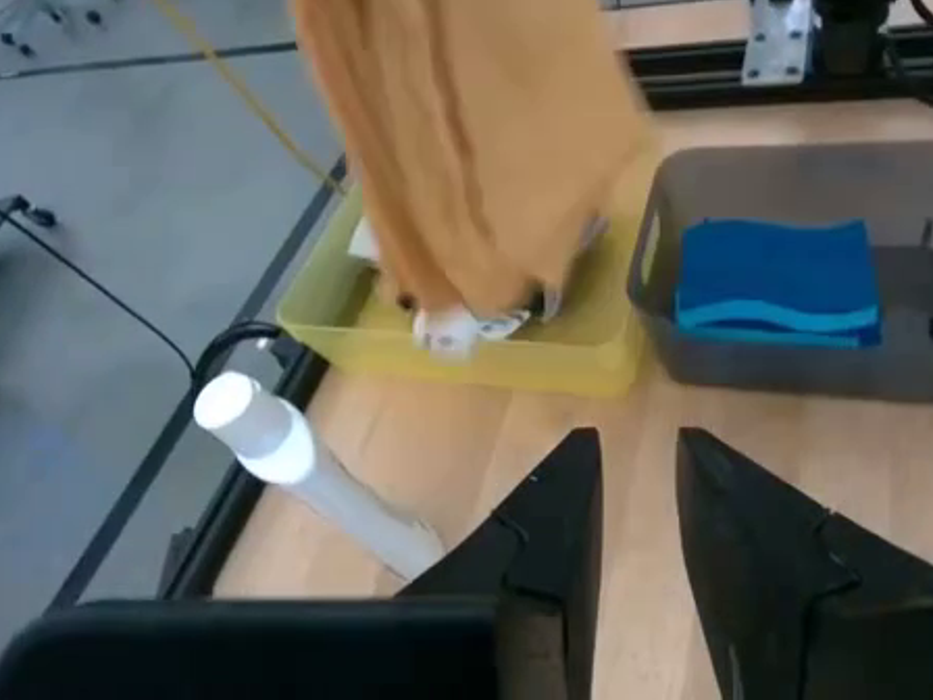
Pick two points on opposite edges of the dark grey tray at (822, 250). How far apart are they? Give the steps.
True span ≈ 15.4 cm
Endpoints: (822, 144), (822, 394)
Span in pixels = 394 − 144 = 250 px
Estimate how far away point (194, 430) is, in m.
1.72
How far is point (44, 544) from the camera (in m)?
1.60
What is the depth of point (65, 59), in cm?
361.9
